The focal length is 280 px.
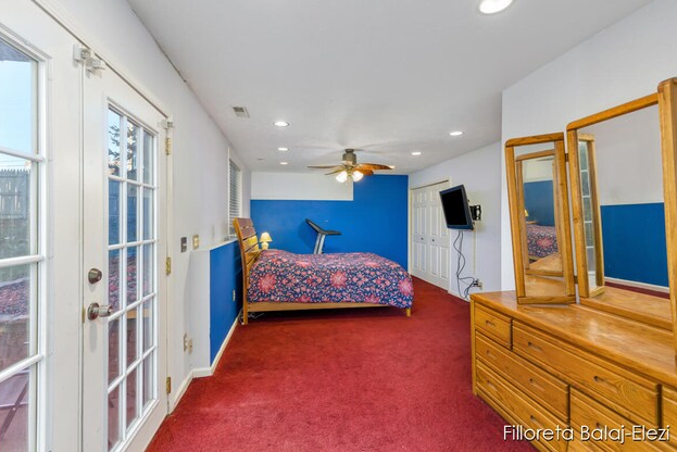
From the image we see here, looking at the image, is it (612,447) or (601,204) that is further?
(601,204)

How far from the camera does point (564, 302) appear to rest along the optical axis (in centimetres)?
169

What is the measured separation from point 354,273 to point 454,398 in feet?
6.21

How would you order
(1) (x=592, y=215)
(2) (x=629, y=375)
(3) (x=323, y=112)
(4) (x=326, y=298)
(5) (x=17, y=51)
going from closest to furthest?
1. (5) (x=17, y=51)
2. (2) (x=629, y=375)
3. (1) (x=592, y=215)
4. (3) (x=323, y=112)
5. (4) (x=326, y=298)

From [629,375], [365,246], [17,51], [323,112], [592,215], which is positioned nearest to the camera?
[17,51]

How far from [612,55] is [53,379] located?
283cm

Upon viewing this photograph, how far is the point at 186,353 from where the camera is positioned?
81.6 inches

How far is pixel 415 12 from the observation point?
4.42 feet

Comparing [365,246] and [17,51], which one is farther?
[365,246]

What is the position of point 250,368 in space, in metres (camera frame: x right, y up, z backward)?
(-0.74, -1.20, -2.36)

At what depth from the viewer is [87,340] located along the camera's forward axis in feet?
3.50

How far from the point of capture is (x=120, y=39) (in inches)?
49.9

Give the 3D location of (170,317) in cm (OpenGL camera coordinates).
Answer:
(-106, -58, -176)

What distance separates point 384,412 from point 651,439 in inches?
48.7

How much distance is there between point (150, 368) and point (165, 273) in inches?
21.1

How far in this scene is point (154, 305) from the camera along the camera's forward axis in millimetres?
1597

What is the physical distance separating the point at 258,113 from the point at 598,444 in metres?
3.10

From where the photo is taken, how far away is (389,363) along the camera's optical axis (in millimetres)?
2455

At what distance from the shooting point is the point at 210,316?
227cm

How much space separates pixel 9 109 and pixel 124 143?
56 centimetres

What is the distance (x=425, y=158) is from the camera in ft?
15.2

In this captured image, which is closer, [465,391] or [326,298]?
[465,391]

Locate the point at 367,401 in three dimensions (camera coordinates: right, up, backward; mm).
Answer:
(202, -1207, -1938)
